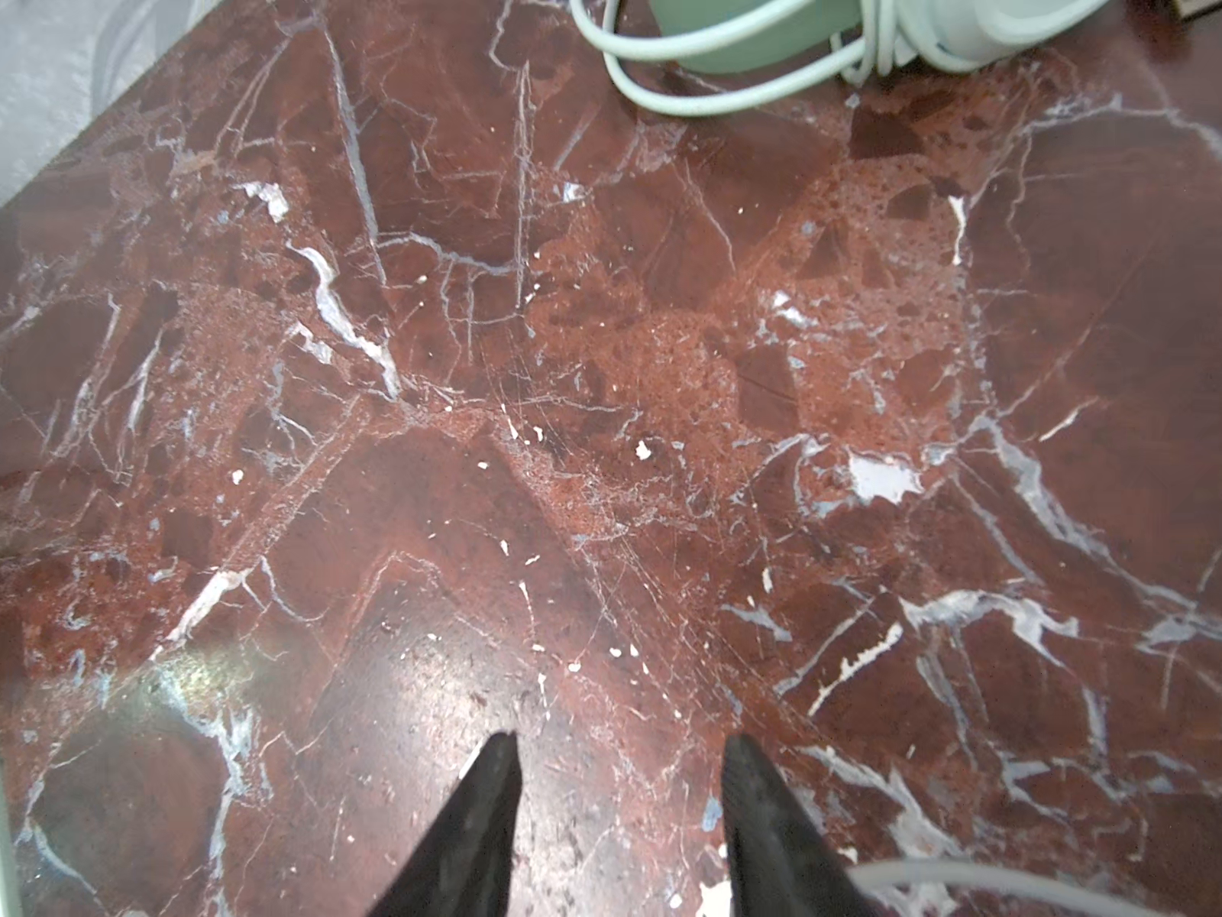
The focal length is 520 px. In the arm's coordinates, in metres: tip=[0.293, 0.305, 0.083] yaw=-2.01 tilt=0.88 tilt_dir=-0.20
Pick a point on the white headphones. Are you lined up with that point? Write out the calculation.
White headphones: pixel (961, 33)
Where the gripper would land, going straight down: (671, 726)
Offset right in the picture ≈ 0.112 m
Offset up in the picture ≈ 0.199 m
Picture right, in the arm's axes = (cos(yaw), sin(yaw)) = (cos(-2.01), sin(-2.01)) = (-0.425, -0.905)
Picture up, in the arm's axes = (-sin(yaw), cos(yaw)) = (0.905, -0.425)
Move = offset right × picture right + offset up × picture up = 0.112 × (-0.425, -0.905) + 0.199 × (0.905, -0.425) = (0.132, -0.186) m
Goal = tip + move = (0.293, 0.305) + (0.132, -0.186) = (0.425, 0.119) m
Distance to move = √(0.132² + (-0.186)²) = 0.228 m
Lined up (within 0.02 m)? 0.228 ≥ 0.02, so no
